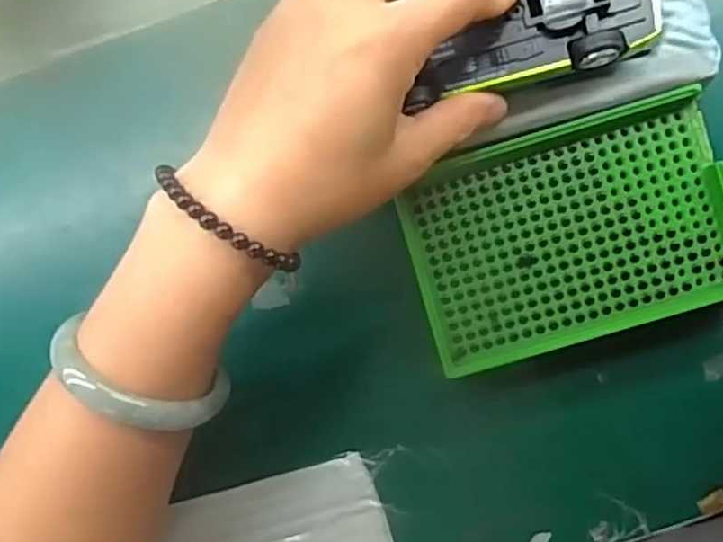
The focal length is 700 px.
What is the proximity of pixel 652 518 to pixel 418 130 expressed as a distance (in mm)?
202

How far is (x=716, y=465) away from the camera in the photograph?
0.30 m

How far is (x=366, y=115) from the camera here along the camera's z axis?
23.0 cm

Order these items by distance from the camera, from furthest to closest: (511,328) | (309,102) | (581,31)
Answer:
(511,328), (581,31), (309,102)

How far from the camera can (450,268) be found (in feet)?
1.01

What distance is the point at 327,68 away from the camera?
229mm

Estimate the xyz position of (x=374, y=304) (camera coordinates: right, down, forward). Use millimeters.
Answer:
(7, 16, 330)

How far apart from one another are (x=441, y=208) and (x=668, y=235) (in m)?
0.10

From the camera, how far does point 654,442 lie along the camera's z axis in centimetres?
30.6

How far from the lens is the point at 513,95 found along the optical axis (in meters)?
0.29

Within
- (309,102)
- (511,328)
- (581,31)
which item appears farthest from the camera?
(511,328)

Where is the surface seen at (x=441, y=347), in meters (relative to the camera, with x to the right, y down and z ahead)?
(0.035, 0.033, 0.299)

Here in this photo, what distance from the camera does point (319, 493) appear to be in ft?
1.05

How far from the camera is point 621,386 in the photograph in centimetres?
31.0

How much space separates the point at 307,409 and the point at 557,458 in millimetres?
118

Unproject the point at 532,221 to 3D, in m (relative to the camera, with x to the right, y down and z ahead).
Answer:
(0.076, -0.022, 0.303)

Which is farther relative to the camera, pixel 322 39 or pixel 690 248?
pixel 690 248

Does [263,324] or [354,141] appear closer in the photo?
[354,141]

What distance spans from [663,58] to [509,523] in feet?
0.70

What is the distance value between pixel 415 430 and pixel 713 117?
20.2 cm

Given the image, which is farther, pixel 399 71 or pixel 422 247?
pixel 422 247

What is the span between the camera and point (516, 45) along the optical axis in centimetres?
27.0

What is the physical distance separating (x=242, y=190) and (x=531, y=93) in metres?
0.13
